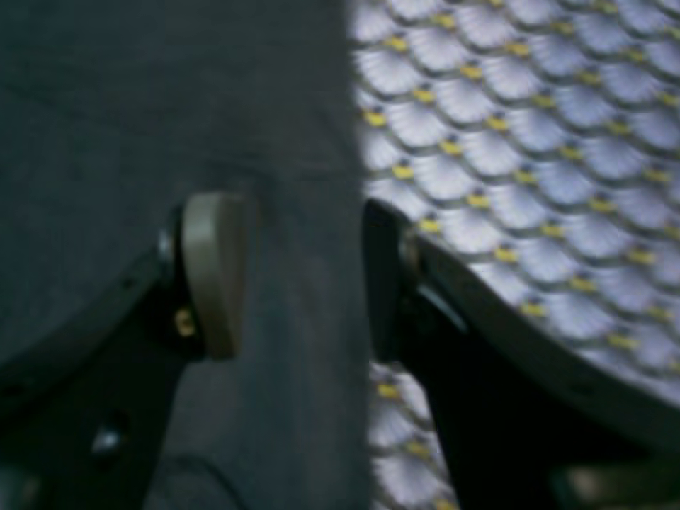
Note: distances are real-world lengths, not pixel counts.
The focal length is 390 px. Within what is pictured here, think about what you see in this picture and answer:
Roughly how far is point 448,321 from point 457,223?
0.12m

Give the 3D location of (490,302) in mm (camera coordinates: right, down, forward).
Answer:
(28, 9, 77)

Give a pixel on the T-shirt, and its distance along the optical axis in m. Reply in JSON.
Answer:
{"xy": [59, 176], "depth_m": 0.160}

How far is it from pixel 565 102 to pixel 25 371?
0.24m

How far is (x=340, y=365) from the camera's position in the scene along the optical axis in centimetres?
17.5

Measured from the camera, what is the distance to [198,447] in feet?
0.53

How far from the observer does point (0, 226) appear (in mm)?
154

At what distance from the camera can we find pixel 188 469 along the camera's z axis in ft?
0.52

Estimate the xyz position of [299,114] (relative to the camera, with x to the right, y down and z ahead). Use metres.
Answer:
(-0.019, -0.066, 0.181)

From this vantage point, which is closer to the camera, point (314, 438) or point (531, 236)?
point (314, 438)

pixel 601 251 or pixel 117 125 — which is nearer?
pixel 117 125

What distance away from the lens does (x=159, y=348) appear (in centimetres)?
7.8

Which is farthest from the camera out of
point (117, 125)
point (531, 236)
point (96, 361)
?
point (531, 236)

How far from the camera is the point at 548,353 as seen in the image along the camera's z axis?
64mm

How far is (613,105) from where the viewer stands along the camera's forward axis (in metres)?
0.21

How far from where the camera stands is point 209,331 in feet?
0.28

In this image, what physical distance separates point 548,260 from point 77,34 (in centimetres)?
24.3

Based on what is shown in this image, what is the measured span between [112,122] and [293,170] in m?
0.09
